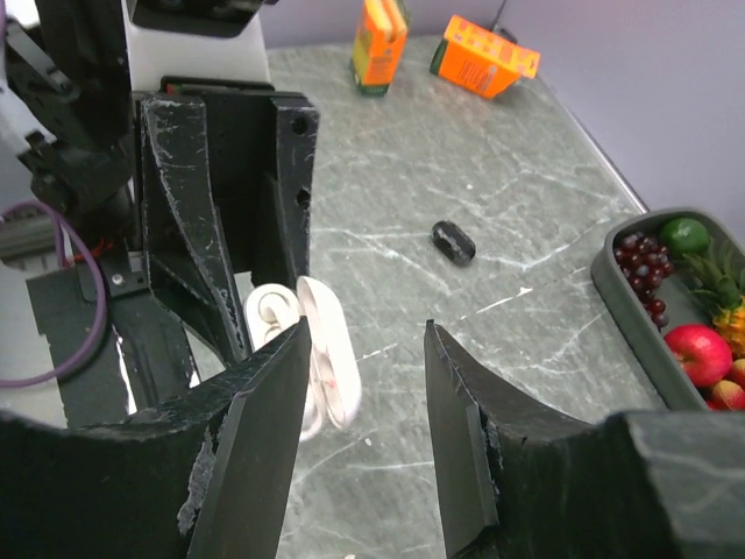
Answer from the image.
From the viewpoint of this photo, the orange carton @ (474,58) is 29.1 inches away.
Based on the photo, the length of the orange carton @ (474,58) is estimated at 5.4 inches.
